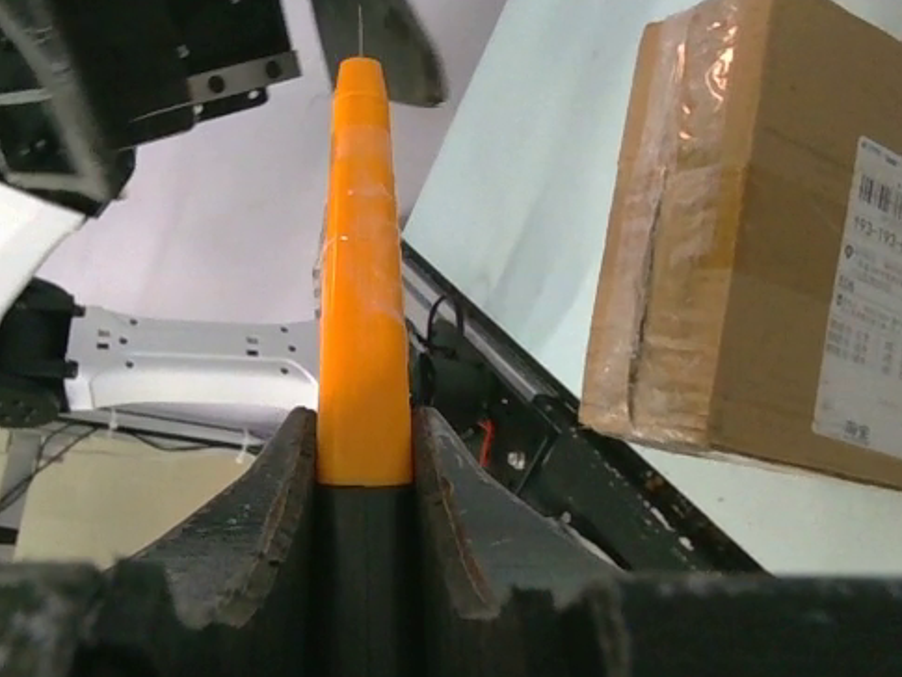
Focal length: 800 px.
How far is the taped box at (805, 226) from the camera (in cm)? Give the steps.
Physical size ~ 19.5 cm
Endpoints: (766, 462), (842, 7)
Size in pixels = sqrt((842 - 766)**2 + (462 - 7)**2) = 461 px
Depth = focal length * physical size / size in pixels = 800 * 19.5 / 461 = 33.8 cm
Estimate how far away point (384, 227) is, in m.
0.150
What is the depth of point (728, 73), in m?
0.328
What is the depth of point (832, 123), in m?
0.331
